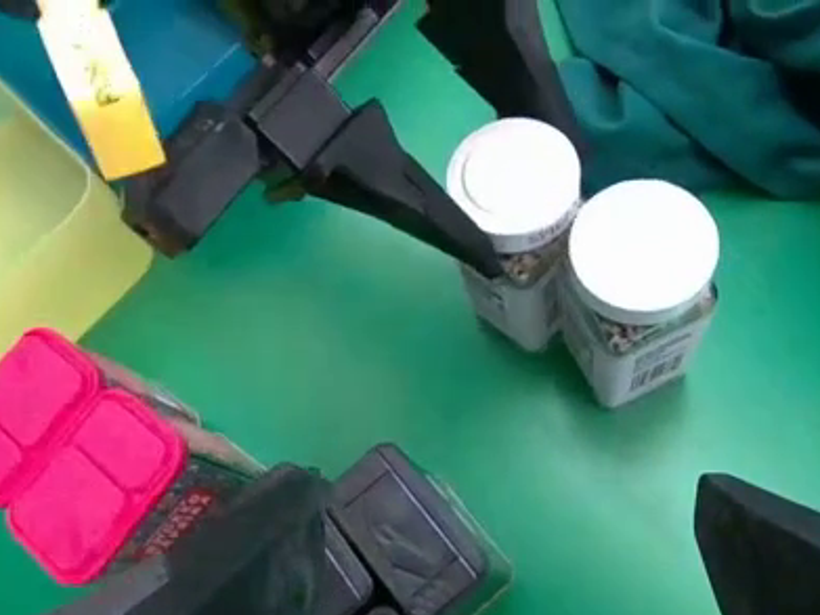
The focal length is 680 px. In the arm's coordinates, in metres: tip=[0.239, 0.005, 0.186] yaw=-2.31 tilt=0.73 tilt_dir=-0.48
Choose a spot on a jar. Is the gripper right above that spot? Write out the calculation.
Jar: at (636, 290)
Where the gripper would land: (572, 575)
Gap right in the picture ≈ 0.028 m
Gap up in the picture ≈ 0.076 m
Picture right, in the arm's axes = (cos(yaw), sin(yaw)) = (cos(-2.31), sin(-2.31)) = (-0.674, -0.739)
Picture up, in the arm's axes = (-sin(yaw), cos(yaw)) = (0.739, -0.674)
Move = gap right * picture right + gap up * picture up = 0.028 * (-0.674, -0.739) + 0.076 * (0.739, -0.674) = (0.037, -0.072) m
Goal = tip + move = (0.239, 0.005) + (0.037, -0.072) = (0.276, -0.067) m
Length of the move = sqrt(0.037^2 + (-0.072)^2) = 0.081 m
Lined up (within 0.02 m)? 0.081 >= 0.02, so no
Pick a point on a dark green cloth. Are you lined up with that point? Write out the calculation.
Dark green cloth: at (724, 87)
Where the gripper would land: (572, 575)
Gap right in the picture ≈ 0.079 m
Gap up in the picture ≈ 0.204 m
Picture right, in the arm's axes = (cos(yaw), sin(yaw)) = (cos(-2.31), sin(-2.31)) = (-0.674, -0.739)
Picture up, in the arm's axes = (-sin(yaw), cos(yaw)) = (0.739, -0.674)
Move = gap right * picture right + gap up * picture up = 0.079 * (-0.674, -0.739) + 0.204 * (0.739, -0.674) = (0.098, -0.196) m
Goal = tip + move = (0.239, 0.005) + (0.098, -0.196) = (0.337, -0.191) m
Length of the move = sqrt(0.098^2 + (-0.196)^2) = 0.219 m
Lined up (within 0.02 m)? 0.219 >= 0.02, so no
